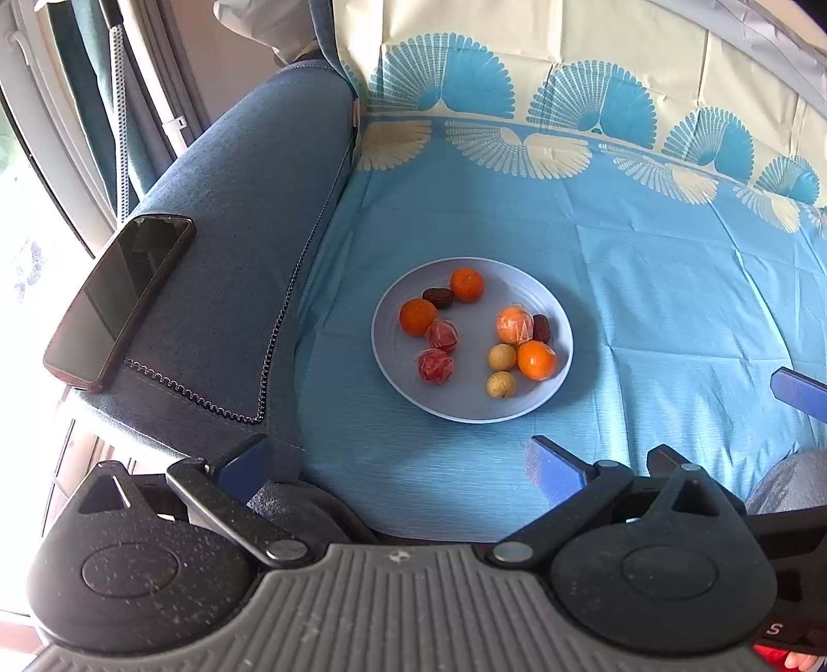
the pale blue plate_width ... 20.0 centimeters
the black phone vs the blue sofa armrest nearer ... the black phone
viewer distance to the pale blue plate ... 36.8 centimeters
